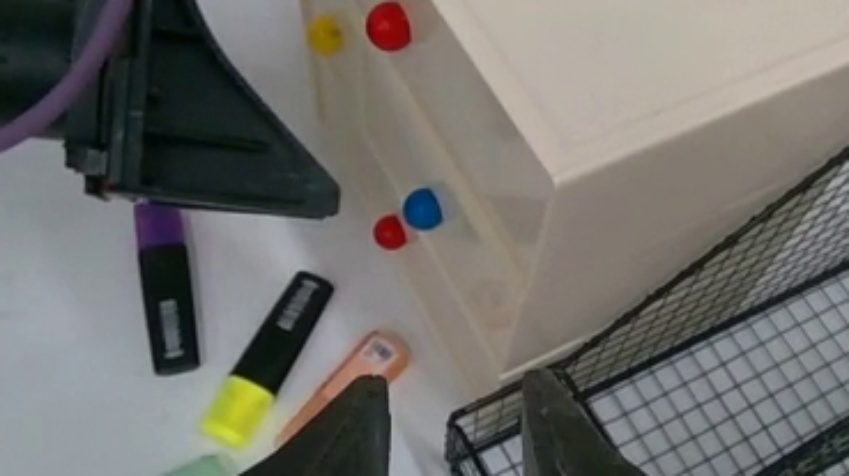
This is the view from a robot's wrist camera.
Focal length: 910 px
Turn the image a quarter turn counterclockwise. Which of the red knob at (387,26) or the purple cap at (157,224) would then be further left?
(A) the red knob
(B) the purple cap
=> A
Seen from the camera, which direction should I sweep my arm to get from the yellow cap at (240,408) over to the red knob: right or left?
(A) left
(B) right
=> B
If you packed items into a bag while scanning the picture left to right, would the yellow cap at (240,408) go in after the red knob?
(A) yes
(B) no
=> B
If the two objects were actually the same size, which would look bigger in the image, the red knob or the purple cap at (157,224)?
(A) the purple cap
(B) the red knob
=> B
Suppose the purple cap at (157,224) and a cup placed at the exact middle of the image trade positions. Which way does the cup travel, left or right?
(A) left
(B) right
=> A
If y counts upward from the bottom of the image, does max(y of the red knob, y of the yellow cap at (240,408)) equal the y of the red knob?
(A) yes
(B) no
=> A
